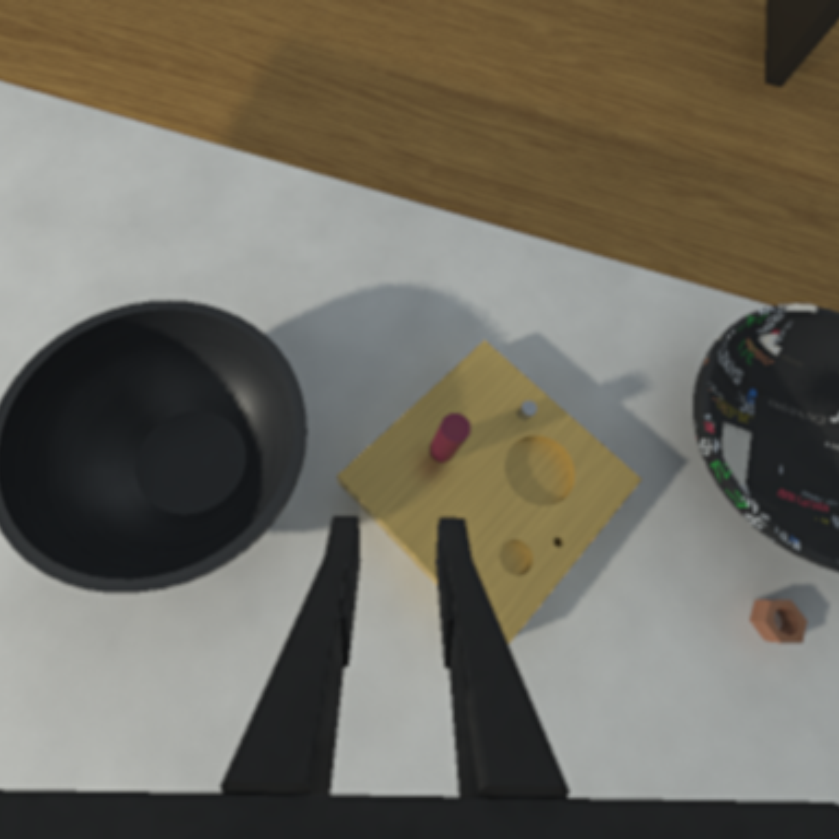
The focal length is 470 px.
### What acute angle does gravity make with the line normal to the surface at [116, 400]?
46 deg.

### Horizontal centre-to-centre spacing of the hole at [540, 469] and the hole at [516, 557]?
1.8in.

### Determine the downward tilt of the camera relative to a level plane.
69 deg.

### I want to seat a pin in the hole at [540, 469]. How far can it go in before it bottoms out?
0.3in.

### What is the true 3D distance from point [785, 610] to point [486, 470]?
6.5in.

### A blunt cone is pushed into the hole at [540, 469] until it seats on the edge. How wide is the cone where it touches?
1.4in.

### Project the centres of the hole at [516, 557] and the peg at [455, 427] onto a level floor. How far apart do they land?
2.4in.

